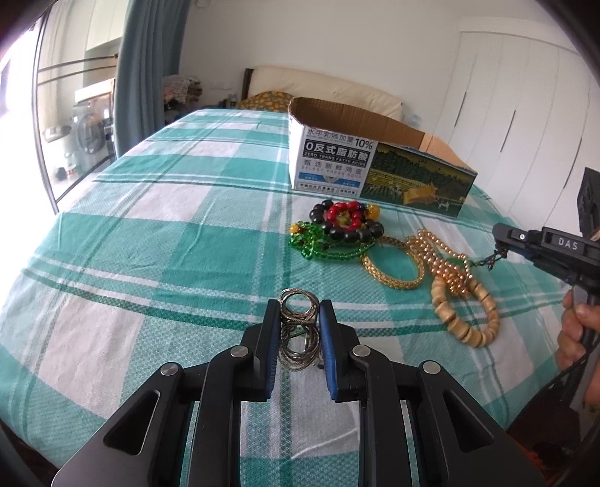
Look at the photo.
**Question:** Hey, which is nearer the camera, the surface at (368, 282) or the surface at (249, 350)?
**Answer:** the surface at (249, 350)

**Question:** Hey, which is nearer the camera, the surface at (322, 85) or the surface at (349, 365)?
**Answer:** the surface at (349, 365)

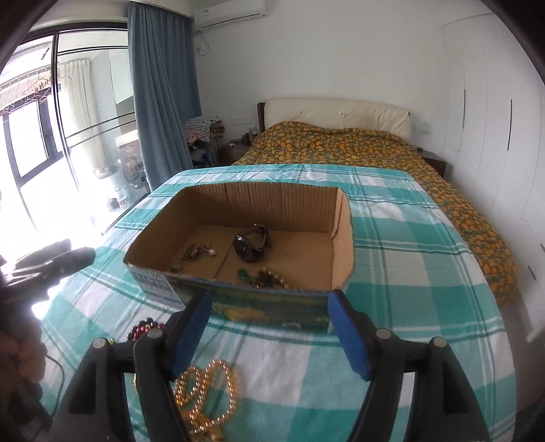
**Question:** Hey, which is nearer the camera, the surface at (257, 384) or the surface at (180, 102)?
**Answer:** the surface at (257, 384)

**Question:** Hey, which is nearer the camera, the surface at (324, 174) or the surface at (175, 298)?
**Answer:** the surface at (175, 298)

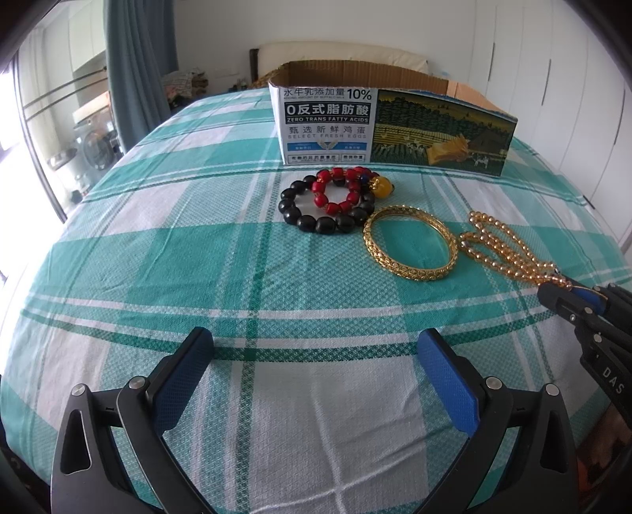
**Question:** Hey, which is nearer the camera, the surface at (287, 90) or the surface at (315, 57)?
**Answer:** the surface at (287, 90)

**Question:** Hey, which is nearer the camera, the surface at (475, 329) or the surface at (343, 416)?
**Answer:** the surface at (343, 416)

